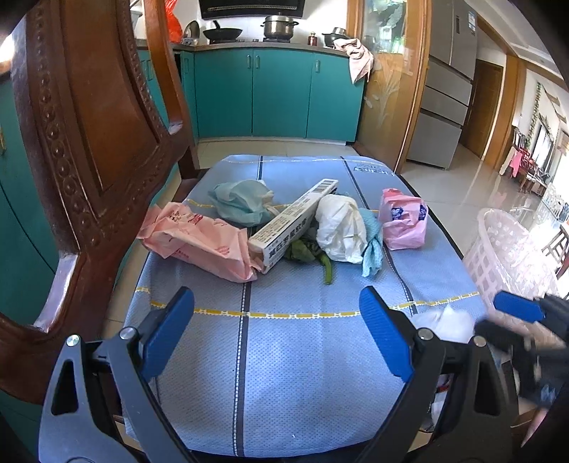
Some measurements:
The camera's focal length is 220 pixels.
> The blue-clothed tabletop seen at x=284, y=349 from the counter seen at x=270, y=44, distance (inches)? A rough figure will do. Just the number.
65
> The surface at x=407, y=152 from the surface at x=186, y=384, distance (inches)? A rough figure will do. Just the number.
63
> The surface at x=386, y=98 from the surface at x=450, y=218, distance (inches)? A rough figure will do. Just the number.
35
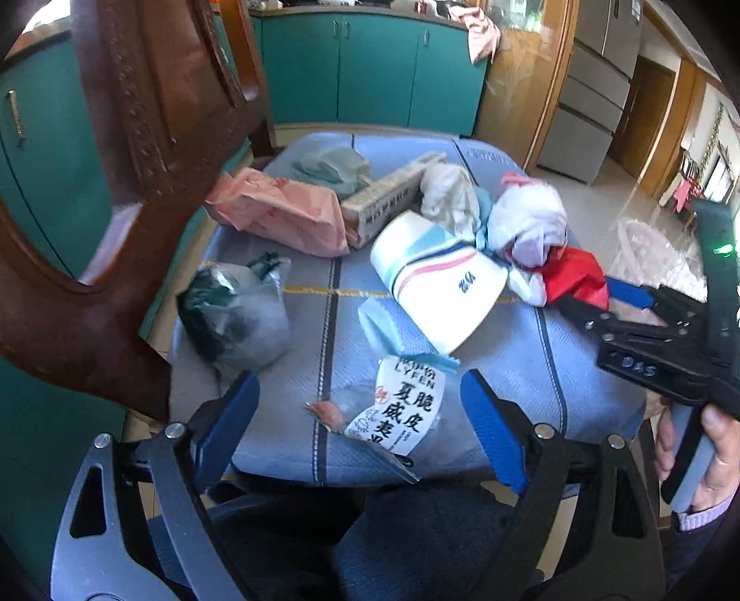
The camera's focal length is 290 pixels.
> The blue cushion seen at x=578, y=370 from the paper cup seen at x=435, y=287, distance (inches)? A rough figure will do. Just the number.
6
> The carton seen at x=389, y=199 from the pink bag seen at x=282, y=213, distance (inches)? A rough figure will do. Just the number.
3
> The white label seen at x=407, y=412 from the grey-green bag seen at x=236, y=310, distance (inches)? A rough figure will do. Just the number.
4
